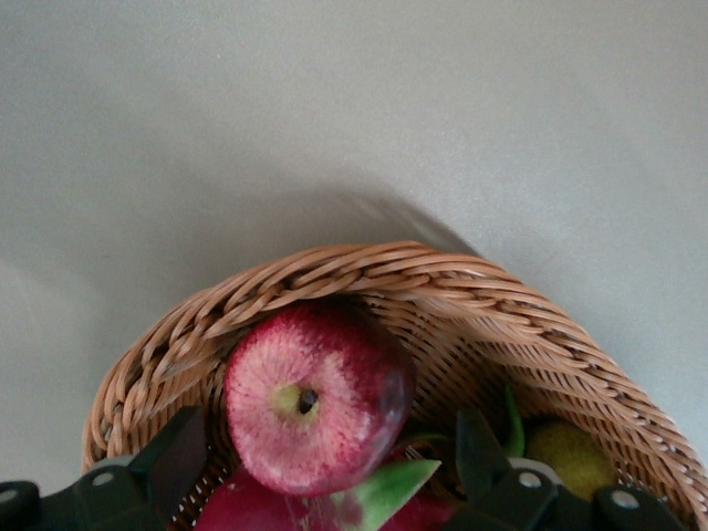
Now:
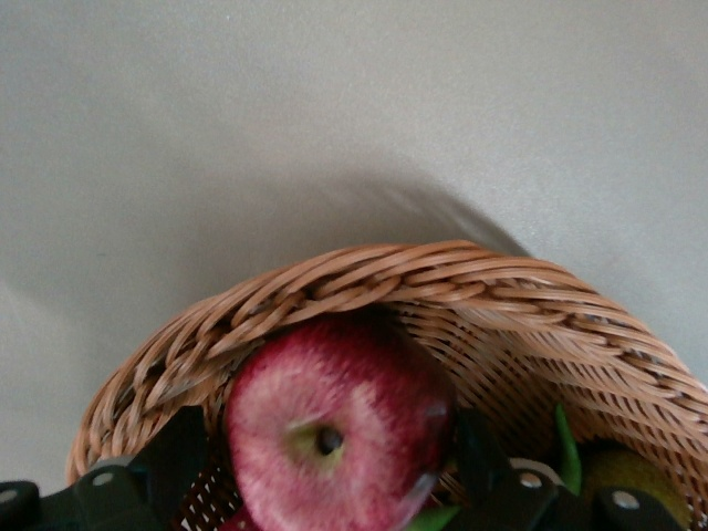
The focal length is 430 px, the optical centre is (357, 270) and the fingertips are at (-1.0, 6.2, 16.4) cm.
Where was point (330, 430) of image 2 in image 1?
[307, 390]
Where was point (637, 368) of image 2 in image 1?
[558, 345]
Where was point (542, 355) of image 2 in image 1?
[488, 339]
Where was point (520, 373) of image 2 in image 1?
[473, 357]
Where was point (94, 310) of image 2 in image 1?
[99, 305]
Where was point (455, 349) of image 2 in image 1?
[416, 336]
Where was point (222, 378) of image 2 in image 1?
[213, 364]
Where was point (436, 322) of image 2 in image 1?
[399, 313]
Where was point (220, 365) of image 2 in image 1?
[212, 350]
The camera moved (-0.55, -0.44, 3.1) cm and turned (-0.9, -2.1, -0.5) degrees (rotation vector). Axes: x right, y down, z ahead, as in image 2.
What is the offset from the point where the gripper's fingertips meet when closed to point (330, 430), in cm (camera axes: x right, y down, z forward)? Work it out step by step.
In image 1: (307, 390)
Lens distortion: small
Without the rotation = (307, 390) rotated by (0.9, 2.1, 0.5) degrees = (322, 382)
Disparity in y = 382 − 430 = -48 px
Pixels from centre = 382 − 270 = 112 px
Depth = (focal length × move down − pixels from centre × move ahead) / disparity = (430 × (-0.44) − 112 × 3.1) / (-48) = (-189.2 − 347.2) / (-48) = -536.4 / (-48) = 11.2 cm
Right of the camera = (x − centre x) × depth / focal length = (330 − 357) × 11.2 / 430 = -0.7 cm
Down from the camera = (y − centre y) × depth / focal length = (430 − 270) × 11.2 / 430 = 4.2 cm
From the fingertips = (right, down, depth) − fingertips = (-0.7, 4.2, 11.2) − (-1.0, 6.2, 16.4) = (0.3, -2.0, -5.2) cm
Between the fingers? no
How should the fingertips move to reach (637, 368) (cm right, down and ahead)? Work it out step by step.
In image 1: (558, 345)
Lens distortion: small
Without the rotation = (558, 345) rotated by (0.9, 2.1, 0.5) degrees = (576, 341)
Disparity in x = 576 − 637 = -61 px
Pixels from centre = 576 − 357 = 219 px
Depth = (focal length × move right − pixels from centre × move ahead) / disparity = (430 × (-0.55) − 219 × 3.1) / (-61) = (-236.5 − 678.9) / (-61) = -915.4 / (-61) = 15.0 cm
Right of the camera ≈ 9.9 cm
Down from the camera ≈ 3.5 cm
From the fingertips = (right, down, depth) − fingertips = (9.9, 3.5, 15.0) − (-1.0, 6.2, 16.4) = (10.9, -2.7, -1.4) cm
Between the fingers? no
